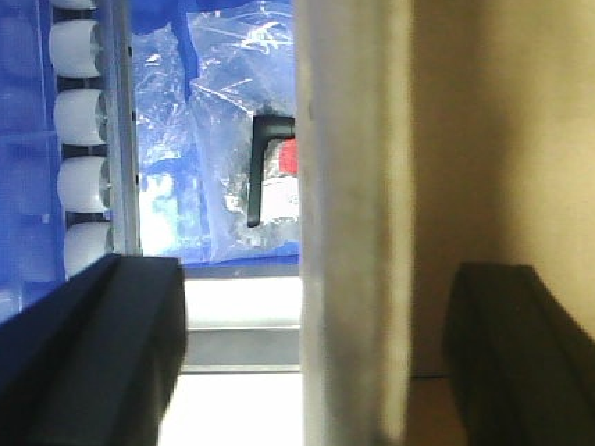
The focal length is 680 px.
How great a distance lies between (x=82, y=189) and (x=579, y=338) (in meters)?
0.31

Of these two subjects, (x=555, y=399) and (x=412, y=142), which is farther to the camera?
(x=412, y=142)

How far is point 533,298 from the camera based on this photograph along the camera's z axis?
0.11m

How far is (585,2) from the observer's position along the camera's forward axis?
10.94 inches

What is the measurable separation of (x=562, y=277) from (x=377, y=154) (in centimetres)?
25.1

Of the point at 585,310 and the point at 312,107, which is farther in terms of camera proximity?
the point at 585,310

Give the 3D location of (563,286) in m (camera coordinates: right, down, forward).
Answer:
(0.115, 0.027, 0.299)

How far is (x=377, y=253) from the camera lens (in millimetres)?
76

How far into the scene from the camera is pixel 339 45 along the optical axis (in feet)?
0.24

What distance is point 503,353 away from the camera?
9.3 centimetres

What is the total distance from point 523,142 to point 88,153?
224mm

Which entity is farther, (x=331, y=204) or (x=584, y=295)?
(x=584, y=295)

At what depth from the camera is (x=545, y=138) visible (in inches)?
11.33

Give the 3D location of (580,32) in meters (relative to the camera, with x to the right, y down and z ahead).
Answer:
(0.118, -0.079, 0.280)

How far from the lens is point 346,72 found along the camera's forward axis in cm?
7.3

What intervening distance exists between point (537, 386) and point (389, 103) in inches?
1.60

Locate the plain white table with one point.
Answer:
(232, 443)

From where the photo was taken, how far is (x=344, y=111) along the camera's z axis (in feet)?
0.24
